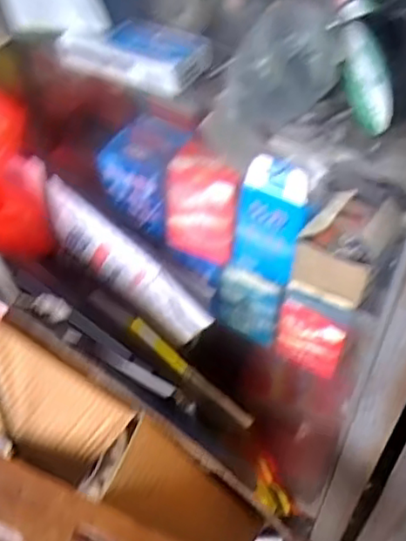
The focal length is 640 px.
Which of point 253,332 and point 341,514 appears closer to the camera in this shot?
point 253,332

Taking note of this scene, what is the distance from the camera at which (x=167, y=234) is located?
578 millimetres

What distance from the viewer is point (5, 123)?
1.742 feet

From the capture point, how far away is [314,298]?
0.522 m

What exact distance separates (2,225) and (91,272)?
3.96 inches

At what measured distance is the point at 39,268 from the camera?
0.621 metres

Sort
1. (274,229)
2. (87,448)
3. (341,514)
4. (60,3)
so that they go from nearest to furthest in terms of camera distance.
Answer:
(60,3), (274,229), (87,448), (341,514)

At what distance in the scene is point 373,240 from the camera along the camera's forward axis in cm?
46.8

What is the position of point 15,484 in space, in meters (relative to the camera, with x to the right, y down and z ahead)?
(-0.161, 0.183, 0.544)

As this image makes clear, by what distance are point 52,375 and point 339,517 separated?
439mm

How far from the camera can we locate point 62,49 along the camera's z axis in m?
0.495

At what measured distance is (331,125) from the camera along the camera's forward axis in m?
0.433

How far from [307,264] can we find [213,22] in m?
0.194

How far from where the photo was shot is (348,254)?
1.569 feet

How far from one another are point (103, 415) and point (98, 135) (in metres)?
0.275

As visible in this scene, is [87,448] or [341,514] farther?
[341,514]

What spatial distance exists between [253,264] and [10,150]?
0.219m

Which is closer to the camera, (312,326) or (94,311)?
(312,326)

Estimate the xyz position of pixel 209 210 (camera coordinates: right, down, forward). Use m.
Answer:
(0.006, -0.049, 0.540)

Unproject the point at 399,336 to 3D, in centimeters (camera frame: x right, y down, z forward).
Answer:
(14.9, 5.0, 48.1)

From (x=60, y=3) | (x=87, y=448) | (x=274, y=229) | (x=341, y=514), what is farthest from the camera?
(x=341, y=514)

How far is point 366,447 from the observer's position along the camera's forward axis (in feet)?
1.998

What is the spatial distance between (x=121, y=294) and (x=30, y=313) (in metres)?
0.127
